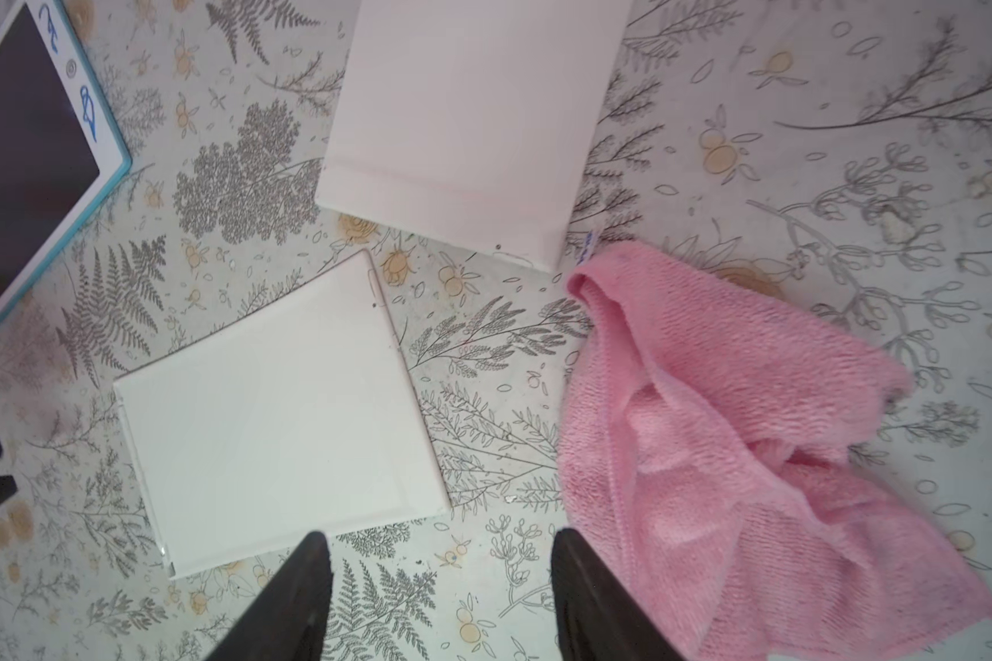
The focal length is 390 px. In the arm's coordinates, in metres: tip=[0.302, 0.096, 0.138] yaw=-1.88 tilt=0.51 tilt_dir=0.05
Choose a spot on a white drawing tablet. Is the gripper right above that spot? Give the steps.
White drawing tablet: pixel (276, 429)
Going straight down, the gripper lands at: (484, 438)
Error right in the picture ≈ -0.133 m
Error up in the picture ≈ -0.003 m
Picture right, in the arm's axes = (cos(yaw), sin(yaw)) = (cos(-1.88), sin(-1.88)) = (-0.304, -0.953)
Picture up, in the arm's axes = (-sin(yaw), cos(yaw)) = (0.953, -0.304)
Move = error right * picture right + error up * picture up = -0.133 * (-0.304, -0.953) + (-0.003) * (0.953, -0.304) = (0.038, 0.128) m
New position = tip + move = (0.302, 0.096) + (0.038, 0.128) = (0.340, 0.224) m
Length of the move = sqrt(0.038^2 + 0.128^2) = 0.134 m
Lined up (within 0.02 m)? 0.134 >= 0.02, so no
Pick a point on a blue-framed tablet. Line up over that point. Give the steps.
Blue-framed tablet: pixel (9, 167)
Going straight down, the gripper lands at: (484, 438)
Error right in the picture ≈ -0.357 m
Error up in the picture ≈ 0.171 m
Picture right, in the arm's axes = (cos(yaw), sin(yaw)) = (cos(-1.88), sin(-1.88)) = (-0.304, -0.953)
Picture up, in the arm's axes = (-sin(yaw), cos(yaw)) = (0.953, -0.304)
Move = error right * picture right + error up * picture up = -0.357 * (-0.304, -0.953) + 0.171 * (0.953, -0.304) = (0.271, 0.288) m
New position = tip + move = (0.302, 0.096) + (0.271, 0.288) = (0.573, 0.384) m
Length of the move = sqrt(0.271^2 + 0.288^2) = 0.395 m
Lined up to begin with (within 0.02 m)? 0.395 >= 0.02, so no
